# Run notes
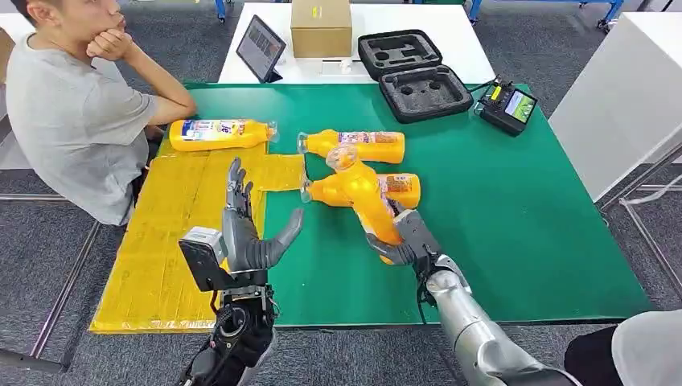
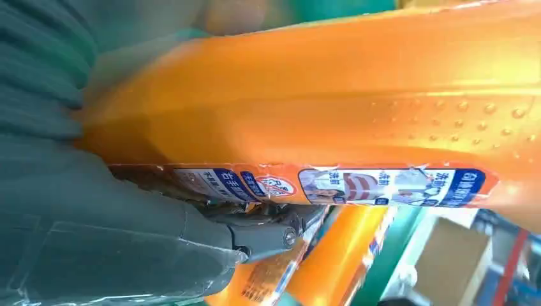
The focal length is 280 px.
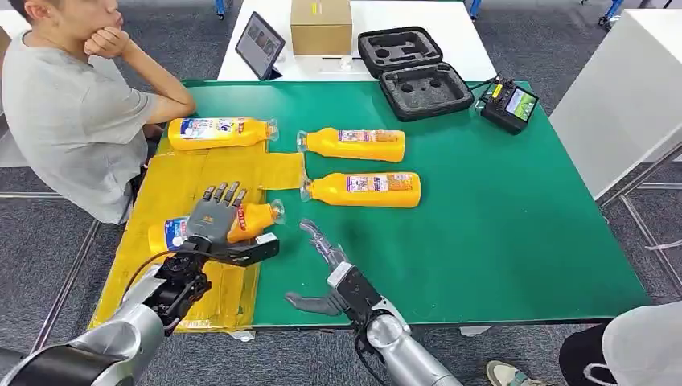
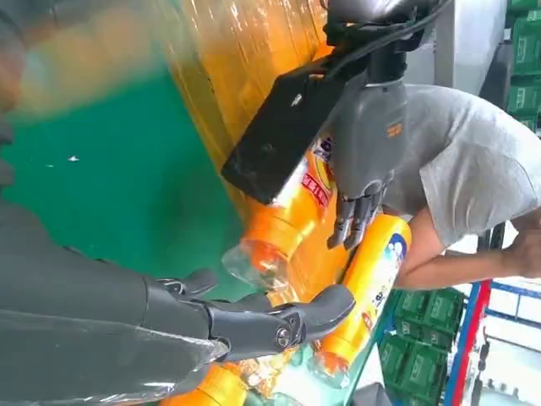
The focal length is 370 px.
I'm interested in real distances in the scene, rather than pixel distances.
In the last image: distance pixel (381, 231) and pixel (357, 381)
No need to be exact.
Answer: 366 millimetres
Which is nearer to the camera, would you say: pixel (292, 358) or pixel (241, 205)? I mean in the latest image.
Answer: pixel (241, 205)
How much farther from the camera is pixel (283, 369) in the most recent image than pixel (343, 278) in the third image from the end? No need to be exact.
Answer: 170 millimetres
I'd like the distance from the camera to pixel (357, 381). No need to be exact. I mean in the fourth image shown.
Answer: 753 millimetres
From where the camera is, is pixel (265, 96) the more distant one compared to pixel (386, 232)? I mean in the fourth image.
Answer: no
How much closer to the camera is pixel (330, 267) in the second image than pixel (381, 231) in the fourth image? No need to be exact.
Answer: 259 millimetres
